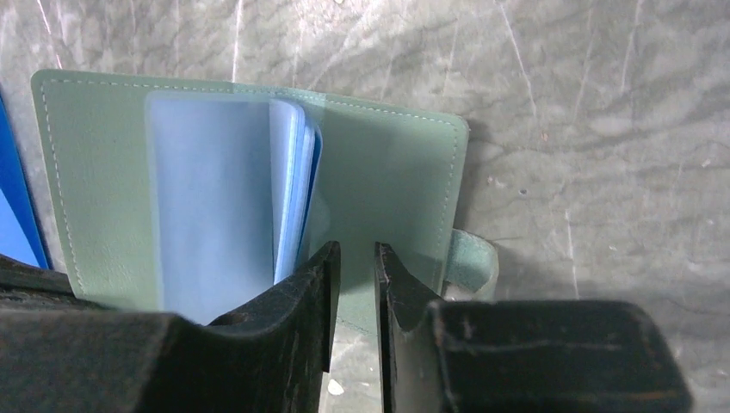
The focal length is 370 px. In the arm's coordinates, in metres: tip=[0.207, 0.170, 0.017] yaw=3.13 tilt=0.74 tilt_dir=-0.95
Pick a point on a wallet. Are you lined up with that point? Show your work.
Wallet: pixel (381, 198)
Where the gripper would land, going straight down: (363, 247)
Gap right in the picture ≈ 0.007 m
Gap up in the picture ≈ 0.021 m
Picture right, in the arm's axes = (cos(yaw), sin(yaw)) = (cos(3.13), sin(3.13)) = (-1.000, 0.012)
Picture up, in the arm's axes = (-sin(yaw), cos(yaw)) = (-0.012, -1.000)
Move = gap right × picture right + gap up × picture up = 0.007 × (-1.000, 0.012) + 0.021 × (-0.012, -1.000) = (-0.007, -0.021) m
Target = tip + move = (0.207, 0.170) + (-0.007, -0.021) = (0.200, 0.149) m
Length of the move = √((-0.007)² + (-0.021)²) = 0.022 m
Lined up (within 0.02 m)? 0.022 ≥ 0.02, so no
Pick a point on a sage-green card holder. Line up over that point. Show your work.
Sage-green card holder: pixel (393, 148)
Where the gripper would land, going straight down: (363, 247)
Gap right in the picture ≈ 0.011 m
Gap up in the picture ≈ 0.041 m
Picture right, in the arm's axes = (cos(yaw), sin(yaw)) = (cos(3.13), sin(3.13)) = (-1.000, 0.012)
Picture up, in the arm's axes = (-sin(yaw), cos(yaw)) = (-0.012, -1.000)
Move = gap right × picture right + gap up × picture up = 0.011 × (-1.000, 0.012) + 0.041 × (-0.012, -1.000) = (-0.011, -0.041) m
Target = tip + move = (0.207, 0.170) + (-0.011, -0.041) = (0.196, 0.129) m
Length of the move = √((-0.011)² + (-0.041)²) = 0.042 m
Lined up before moving (within 0.02 m)? 0.042 ≥ 0.02, so no
